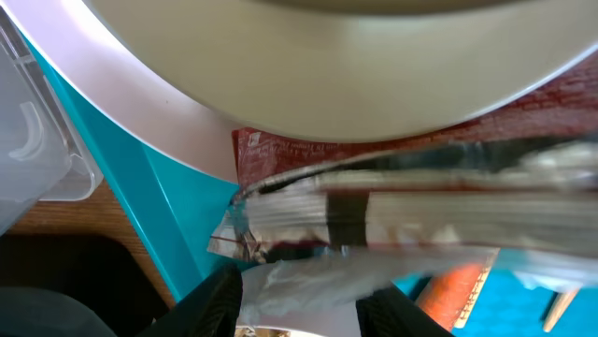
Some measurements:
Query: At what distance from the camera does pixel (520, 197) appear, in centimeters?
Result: 5 cm.
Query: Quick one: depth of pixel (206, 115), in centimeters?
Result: 12 cm, roughly.
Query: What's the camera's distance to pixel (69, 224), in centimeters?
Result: 19 cm from the camera.
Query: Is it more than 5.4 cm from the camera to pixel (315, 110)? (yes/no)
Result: Yes.
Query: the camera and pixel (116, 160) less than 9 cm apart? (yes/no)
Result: No.
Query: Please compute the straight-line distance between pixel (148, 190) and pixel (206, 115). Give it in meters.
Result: About 0.06 m apart.
